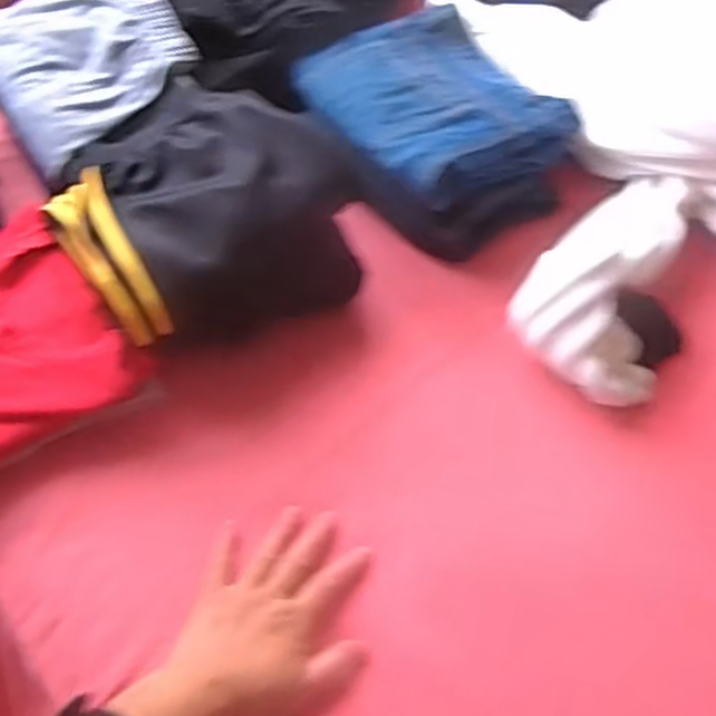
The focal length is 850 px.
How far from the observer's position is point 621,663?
2.048 feet

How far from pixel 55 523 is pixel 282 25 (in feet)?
1.806

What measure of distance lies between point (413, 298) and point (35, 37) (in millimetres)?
465

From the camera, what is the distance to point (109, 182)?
704 millimetres

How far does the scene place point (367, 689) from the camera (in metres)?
0.588

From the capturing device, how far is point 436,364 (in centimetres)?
74.2

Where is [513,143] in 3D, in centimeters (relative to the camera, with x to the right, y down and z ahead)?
(14.2, -20.1, 79.4)

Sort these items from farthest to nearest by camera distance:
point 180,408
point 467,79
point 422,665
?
point 467,79
point 180,408
point 422,665

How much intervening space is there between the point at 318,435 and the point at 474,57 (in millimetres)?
459

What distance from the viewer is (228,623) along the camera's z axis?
23.13 inches

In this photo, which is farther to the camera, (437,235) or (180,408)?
(437,235)

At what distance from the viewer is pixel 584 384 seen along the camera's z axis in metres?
0.706

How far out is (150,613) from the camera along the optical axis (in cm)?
61.4

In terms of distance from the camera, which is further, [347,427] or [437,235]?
[437,235]

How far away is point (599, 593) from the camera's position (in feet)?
2.143

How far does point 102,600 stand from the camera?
616 millimetres

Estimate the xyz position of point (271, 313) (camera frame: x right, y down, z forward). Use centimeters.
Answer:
(-7.4, -3.8, 71.2)

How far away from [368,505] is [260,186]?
0.876 feet

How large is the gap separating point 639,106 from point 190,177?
0.471 meters

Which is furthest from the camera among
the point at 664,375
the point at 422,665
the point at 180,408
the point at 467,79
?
the point at 467,79

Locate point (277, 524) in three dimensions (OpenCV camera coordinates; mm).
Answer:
(-63, 122, 657)

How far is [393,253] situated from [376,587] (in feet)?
0.954

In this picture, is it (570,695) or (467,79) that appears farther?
(467,79)
